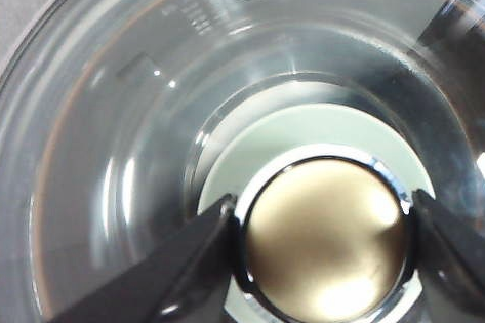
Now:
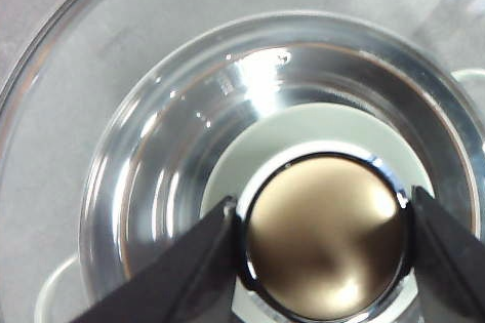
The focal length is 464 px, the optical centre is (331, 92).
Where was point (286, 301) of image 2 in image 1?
moved
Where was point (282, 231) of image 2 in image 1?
moved
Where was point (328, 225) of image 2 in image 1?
moved
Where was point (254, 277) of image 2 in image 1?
moved
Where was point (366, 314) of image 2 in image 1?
moved
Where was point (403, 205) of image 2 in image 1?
moved
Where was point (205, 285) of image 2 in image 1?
on the gripper
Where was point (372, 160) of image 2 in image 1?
moved
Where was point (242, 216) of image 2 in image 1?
moved
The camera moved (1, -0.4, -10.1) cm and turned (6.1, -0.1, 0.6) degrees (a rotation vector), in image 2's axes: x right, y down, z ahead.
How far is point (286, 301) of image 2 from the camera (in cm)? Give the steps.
In image 1: it moved, so can't triangulate
Depth: about 11.1 cm
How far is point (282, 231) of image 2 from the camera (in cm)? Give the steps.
In image 1: it moved, so can't triangulate
Depth: about 11.3 cm
